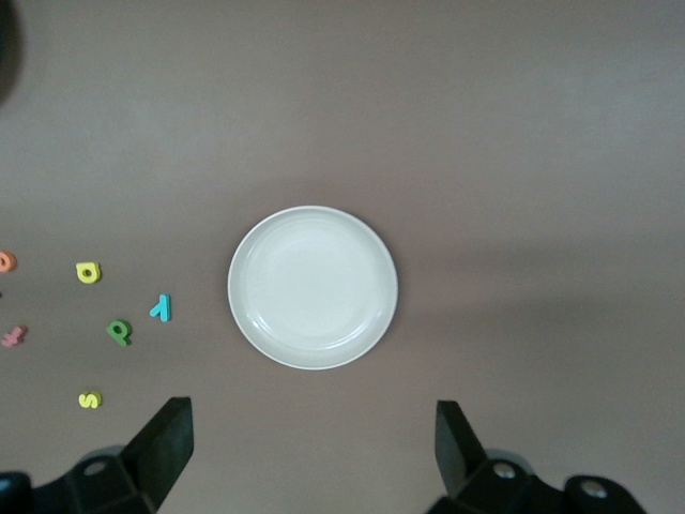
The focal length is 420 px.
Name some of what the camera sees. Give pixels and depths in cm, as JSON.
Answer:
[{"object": "beige plate", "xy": [311, 287], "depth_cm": 50.4}]

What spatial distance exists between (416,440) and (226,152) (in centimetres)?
43.6

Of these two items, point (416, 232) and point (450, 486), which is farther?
point (416, 232)

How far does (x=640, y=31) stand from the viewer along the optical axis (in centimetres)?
44.5

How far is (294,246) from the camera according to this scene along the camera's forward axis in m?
0.49

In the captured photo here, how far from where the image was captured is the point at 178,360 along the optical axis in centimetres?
53.2

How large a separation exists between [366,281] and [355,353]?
0.292ft

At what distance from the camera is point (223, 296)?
514mm

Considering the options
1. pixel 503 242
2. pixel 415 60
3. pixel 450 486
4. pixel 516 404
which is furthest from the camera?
pixel 516 404

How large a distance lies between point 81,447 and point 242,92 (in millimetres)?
517

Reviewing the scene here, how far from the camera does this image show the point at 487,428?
538 mm

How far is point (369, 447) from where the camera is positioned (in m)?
0.55

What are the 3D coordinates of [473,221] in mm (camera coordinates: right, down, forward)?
(151, -44, 488)

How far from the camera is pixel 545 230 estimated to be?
48.8 cm

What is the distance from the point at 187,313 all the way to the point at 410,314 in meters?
0.28

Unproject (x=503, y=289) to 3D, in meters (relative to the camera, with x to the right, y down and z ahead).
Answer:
(0.193, 0.038, 0.502)

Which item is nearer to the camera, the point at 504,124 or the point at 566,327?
the point at 504,124

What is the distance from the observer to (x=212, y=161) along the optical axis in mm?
482
